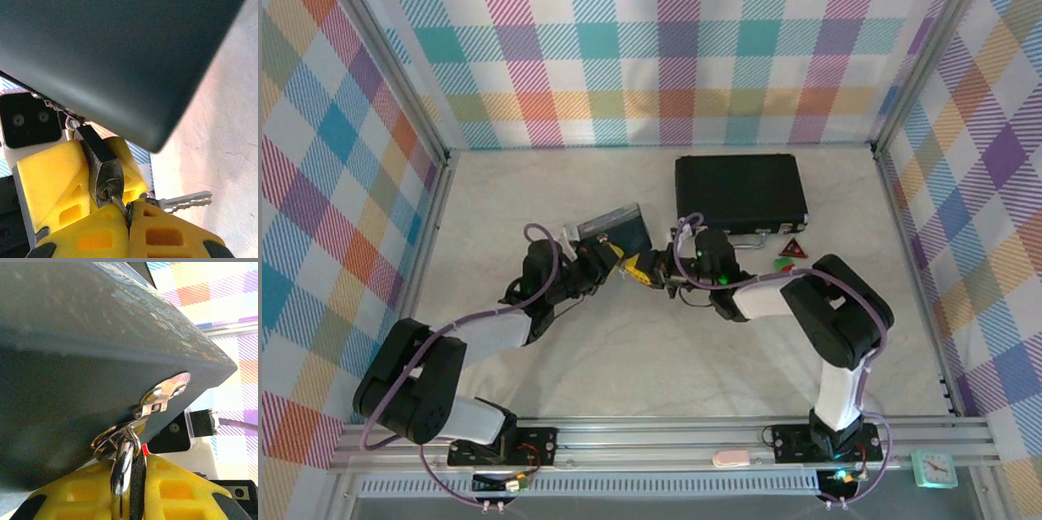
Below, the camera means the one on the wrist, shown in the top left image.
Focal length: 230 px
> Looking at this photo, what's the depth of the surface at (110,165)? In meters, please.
0.092 m.
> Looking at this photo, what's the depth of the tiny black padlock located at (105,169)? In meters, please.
0.092 m.
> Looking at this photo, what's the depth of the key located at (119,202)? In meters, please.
0.087 m.
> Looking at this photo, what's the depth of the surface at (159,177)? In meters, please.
0.543 m.
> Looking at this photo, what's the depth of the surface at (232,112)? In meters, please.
0.228 m.
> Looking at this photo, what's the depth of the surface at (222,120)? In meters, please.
0.247 m.
